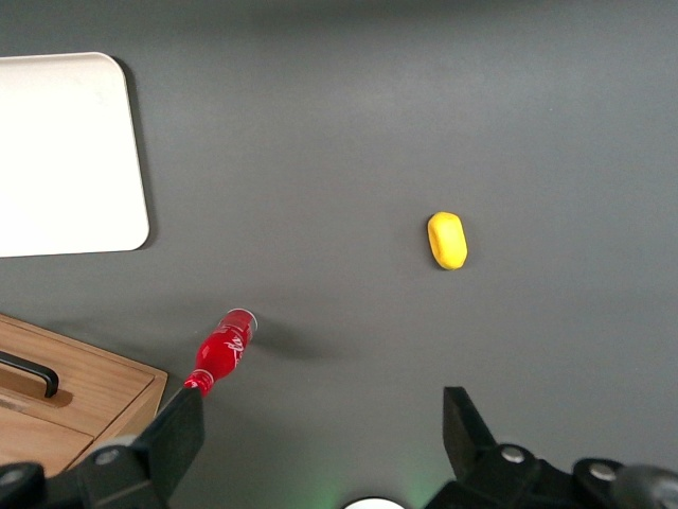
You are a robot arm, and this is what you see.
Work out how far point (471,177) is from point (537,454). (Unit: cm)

47.5 centimeters

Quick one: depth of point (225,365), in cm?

49.3 centimeters

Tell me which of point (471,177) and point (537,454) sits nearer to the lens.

point (471,177)

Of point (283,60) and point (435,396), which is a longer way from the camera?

point (435,396)

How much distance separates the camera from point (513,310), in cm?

61.8 centimeters

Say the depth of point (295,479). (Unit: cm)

68.7 centimeters

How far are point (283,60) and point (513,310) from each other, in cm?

48.7 centimeters

